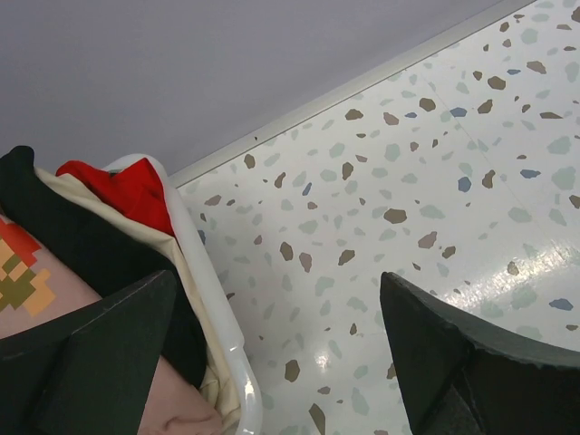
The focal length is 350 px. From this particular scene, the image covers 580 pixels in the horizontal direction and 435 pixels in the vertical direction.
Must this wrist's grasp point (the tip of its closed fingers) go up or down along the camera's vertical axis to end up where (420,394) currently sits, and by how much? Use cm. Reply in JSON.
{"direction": "down", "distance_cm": 2.6}

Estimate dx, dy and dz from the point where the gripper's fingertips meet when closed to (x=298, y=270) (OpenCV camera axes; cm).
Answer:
(1.1, 2.5, 20.1)

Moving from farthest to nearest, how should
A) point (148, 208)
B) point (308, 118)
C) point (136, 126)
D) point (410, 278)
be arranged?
point (308, 118)
point (136, 126)
point (410, 278)
point (148, 208)

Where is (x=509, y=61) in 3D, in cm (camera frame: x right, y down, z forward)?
(22.3, -16.6, 36.4)

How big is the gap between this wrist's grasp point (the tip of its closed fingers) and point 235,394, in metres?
0.128

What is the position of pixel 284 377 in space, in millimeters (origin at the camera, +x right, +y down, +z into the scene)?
(-11, 142, 319)

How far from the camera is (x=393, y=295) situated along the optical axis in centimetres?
12.9

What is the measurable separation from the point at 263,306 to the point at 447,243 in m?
0.183

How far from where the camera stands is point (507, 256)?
0.304 metres

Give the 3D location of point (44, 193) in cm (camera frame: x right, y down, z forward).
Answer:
(-17.2, -1.8, 23.9)

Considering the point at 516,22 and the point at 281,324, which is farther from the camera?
the point at 516,22

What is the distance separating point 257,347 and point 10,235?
216 mm

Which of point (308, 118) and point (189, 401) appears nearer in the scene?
point (189, 401)

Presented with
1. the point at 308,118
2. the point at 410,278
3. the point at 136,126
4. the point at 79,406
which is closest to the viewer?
the point at 79,406

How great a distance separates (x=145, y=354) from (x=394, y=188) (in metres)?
0.287

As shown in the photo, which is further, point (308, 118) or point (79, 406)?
point (308, 118)

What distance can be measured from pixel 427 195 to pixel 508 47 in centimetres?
18.9

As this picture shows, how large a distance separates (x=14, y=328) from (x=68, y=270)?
0.050 meters

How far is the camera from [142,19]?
0.279 meters

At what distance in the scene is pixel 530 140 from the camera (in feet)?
1.088

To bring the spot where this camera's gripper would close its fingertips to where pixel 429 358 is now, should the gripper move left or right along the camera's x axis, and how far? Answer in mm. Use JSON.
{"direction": "right", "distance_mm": 45}

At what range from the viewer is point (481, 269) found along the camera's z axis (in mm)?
306

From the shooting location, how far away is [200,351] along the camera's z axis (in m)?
0.246

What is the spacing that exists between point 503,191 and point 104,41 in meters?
0.368

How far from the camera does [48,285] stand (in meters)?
0.236

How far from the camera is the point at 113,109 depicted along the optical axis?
0.337m

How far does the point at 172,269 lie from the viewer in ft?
0.874
